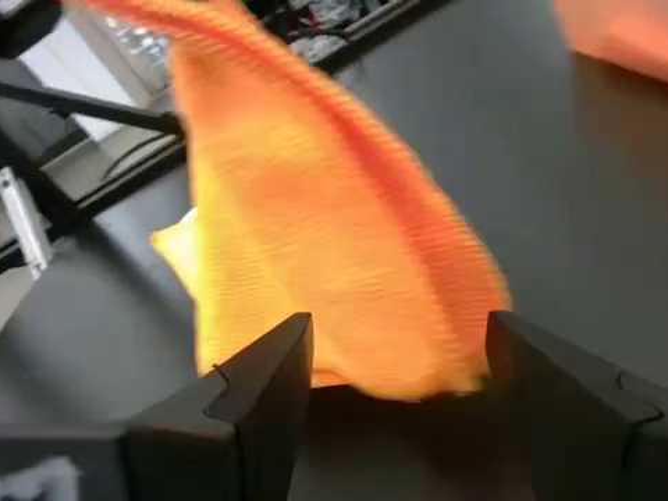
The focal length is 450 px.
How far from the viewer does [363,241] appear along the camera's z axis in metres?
0.131

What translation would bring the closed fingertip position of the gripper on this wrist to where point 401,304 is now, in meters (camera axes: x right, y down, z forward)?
(0.004, -0.004, 0.021)

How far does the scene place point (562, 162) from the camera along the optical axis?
9.13 inches

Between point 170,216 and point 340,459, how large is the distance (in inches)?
14.19

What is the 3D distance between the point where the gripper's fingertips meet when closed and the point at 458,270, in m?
0.029

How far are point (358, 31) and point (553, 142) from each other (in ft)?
1.335

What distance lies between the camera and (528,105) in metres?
0.289

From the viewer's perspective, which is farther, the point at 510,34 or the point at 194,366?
the point at 510,34

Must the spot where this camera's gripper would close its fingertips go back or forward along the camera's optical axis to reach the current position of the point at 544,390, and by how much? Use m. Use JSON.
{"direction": "back", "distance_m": 0.031}

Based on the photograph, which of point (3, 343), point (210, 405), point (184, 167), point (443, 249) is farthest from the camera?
point (184, 167)

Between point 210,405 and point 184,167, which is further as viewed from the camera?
point 184,167

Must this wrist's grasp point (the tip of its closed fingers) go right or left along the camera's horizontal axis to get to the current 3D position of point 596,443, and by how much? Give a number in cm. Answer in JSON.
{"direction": "right", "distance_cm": 2.3}

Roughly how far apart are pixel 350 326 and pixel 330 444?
68 mm

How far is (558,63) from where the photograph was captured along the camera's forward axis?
1.019ft

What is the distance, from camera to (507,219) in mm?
221

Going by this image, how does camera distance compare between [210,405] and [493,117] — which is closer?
[210,405]

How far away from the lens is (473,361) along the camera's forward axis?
0.412 feet

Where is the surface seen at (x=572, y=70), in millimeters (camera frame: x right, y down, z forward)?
(161, -122, 295)

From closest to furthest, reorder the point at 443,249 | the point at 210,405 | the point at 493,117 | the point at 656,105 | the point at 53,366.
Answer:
the point at 210,405 < the point at 443,249 < the point at 656,105 < the point at 493,117 < the point at 53,366

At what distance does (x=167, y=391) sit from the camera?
25.5 cm

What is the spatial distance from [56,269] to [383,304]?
1.669ft

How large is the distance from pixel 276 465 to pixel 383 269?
6.6cm

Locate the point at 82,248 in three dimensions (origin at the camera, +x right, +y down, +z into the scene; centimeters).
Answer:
(-29.2, -0.2, 53.5)

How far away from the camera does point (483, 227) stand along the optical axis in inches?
8.89

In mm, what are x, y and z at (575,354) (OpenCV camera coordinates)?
(43, 18, 78)

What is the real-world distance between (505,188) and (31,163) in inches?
23.40

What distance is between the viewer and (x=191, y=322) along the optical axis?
29.7 centimetres
